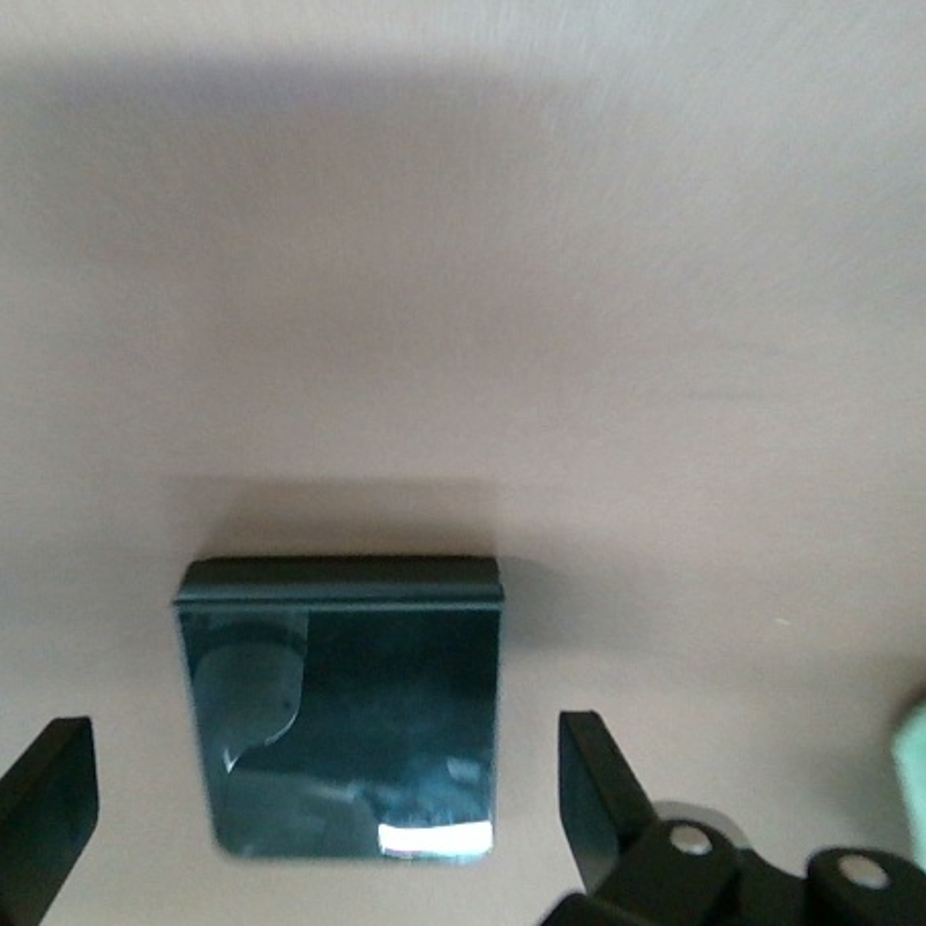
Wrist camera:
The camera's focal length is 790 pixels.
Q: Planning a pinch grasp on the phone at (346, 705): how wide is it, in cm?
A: 6.5
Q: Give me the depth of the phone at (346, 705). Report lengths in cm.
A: 17.0
